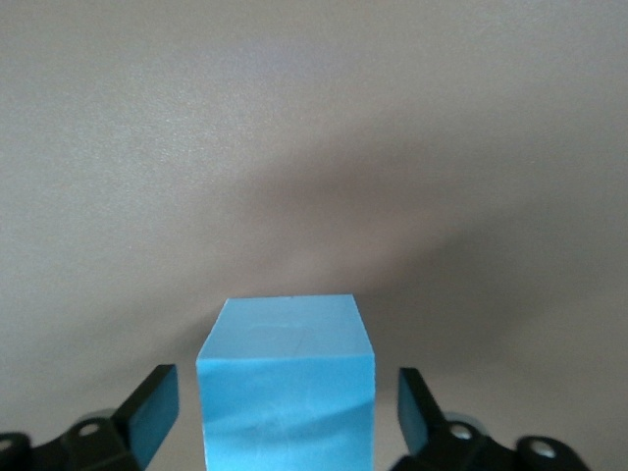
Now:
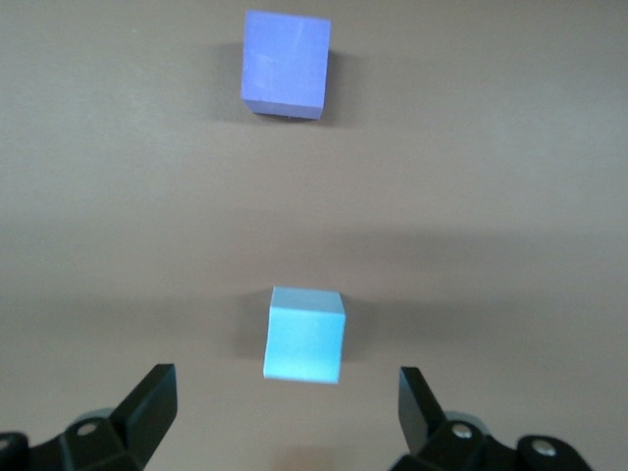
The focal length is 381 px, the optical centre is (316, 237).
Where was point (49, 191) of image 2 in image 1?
[291, 54]
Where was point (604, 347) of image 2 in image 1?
out of view
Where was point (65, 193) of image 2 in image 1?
[321, 45]
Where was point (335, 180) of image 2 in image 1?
out of view
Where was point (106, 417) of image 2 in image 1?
on the gripper
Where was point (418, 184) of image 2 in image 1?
out of view
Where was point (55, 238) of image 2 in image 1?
[331, 145]
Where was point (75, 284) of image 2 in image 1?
[393, 217]
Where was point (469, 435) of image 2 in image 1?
on the gripper
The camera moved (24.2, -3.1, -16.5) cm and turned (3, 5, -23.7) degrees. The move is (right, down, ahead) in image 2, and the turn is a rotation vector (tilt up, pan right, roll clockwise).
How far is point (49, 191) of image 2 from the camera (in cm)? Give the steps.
In image 1: (291, 54)
Lens distortion: small
With the camera's turn undone = (291, 54) rotated by (-3, -5, 23.7) degrees = (330, 76)
Parallax in x = 330 - 49 = 281 px
Pixels from centre = 330 - 316 = 14 px
Depth = (focal length × move right - pixels from centre × move ahead) / parallax = (381 × 24.2 - 14 × (-16.5)) / 281 = (9220.2 - (-231)) / 281 = 9451.2 / 281 = 33.6 cm
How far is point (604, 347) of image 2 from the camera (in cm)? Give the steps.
In image 1: out of view, so can't triangulate
Depth ≈ 38.6 cm
